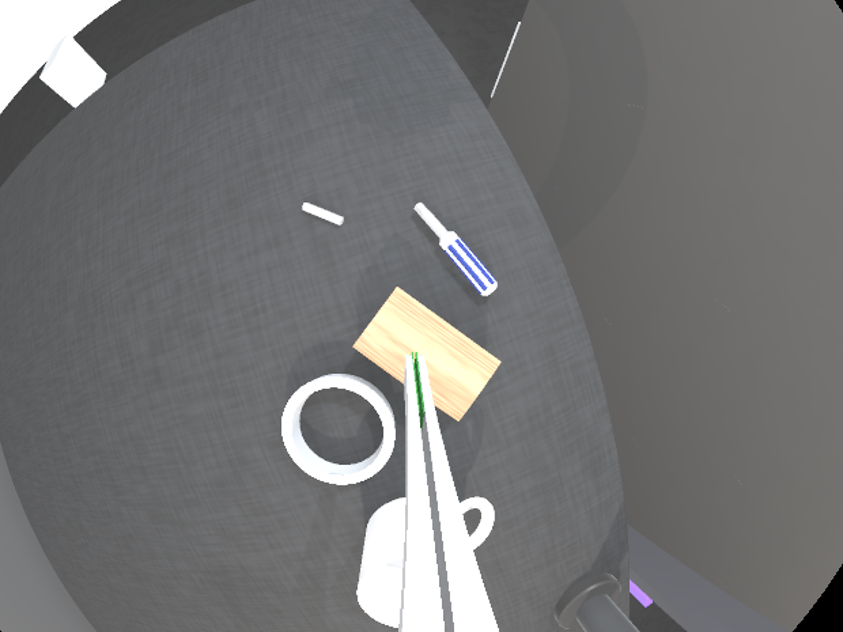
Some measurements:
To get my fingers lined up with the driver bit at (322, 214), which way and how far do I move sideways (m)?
0.065 m to the left
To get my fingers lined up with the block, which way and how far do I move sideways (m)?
0.028 m to the right
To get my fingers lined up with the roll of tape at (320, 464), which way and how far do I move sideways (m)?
0.071 m to the left
